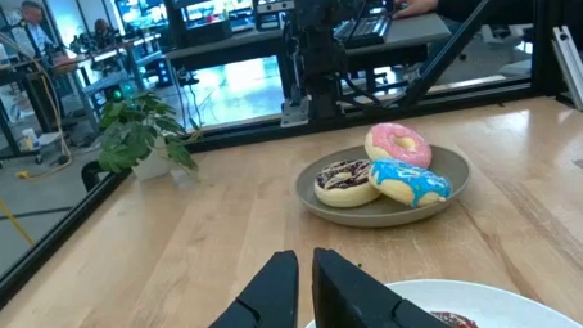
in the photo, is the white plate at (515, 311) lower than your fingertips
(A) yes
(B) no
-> (A)
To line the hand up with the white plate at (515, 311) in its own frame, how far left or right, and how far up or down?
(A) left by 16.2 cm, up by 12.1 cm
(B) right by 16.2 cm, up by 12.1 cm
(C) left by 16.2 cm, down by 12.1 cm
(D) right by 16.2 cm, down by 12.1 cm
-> (D)
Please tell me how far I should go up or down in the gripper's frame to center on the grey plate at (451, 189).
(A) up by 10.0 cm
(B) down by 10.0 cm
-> (B)
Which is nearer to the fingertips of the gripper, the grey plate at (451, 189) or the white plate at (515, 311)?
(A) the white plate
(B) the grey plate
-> (A)
